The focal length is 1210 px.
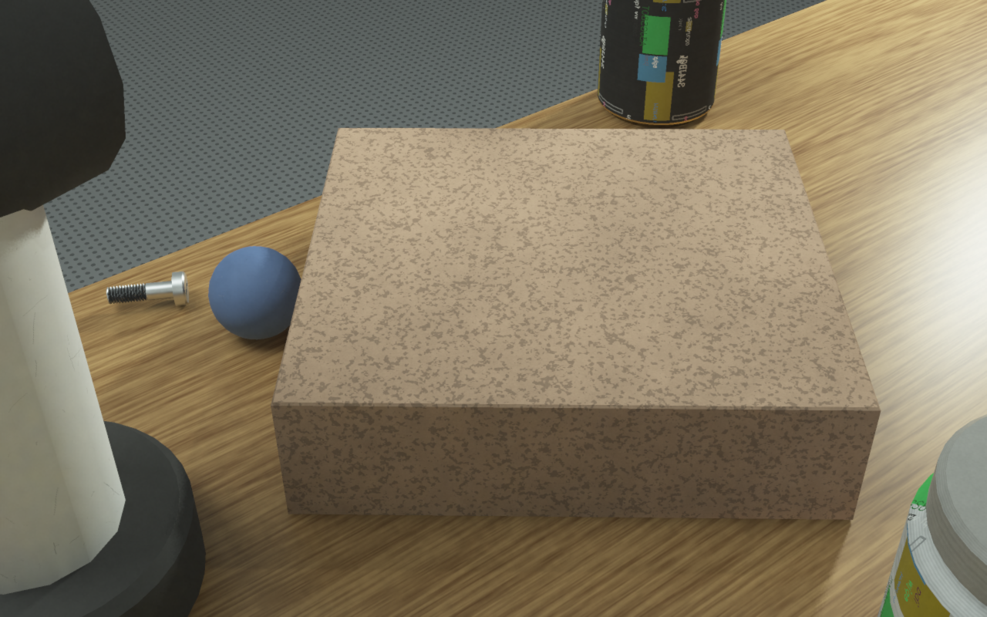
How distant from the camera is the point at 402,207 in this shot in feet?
1.655

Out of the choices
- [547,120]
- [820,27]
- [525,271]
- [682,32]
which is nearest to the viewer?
[525,271]

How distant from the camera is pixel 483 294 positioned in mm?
457

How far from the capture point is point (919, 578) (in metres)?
0.294

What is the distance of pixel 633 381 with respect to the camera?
16.41 inches

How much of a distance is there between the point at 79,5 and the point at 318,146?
2.020m

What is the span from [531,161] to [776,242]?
11.5 cm

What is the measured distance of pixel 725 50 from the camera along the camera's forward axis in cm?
74.1

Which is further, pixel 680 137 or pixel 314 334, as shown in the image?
pixel 680 137

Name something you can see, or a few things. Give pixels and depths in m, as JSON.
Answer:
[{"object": "box", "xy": [570, 332], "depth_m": 0.438}]

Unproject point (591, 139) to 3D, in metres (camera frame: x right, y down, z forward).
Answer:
(0.044, -0.076, 0.547)

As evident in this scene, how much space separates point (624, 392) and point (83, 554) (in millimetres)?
183

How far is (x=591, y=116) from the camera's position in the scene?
2.223 feet

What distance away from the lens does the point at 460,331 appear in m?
0.439

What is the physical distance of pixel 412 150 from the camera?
0.541 meters

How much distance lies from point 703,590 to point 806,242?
0.491 ft

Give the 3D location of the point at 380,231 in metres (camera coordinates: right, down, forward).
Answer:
(-0.046, -0.031, 0.490)

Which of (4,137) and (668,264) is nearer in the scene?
(4,137)
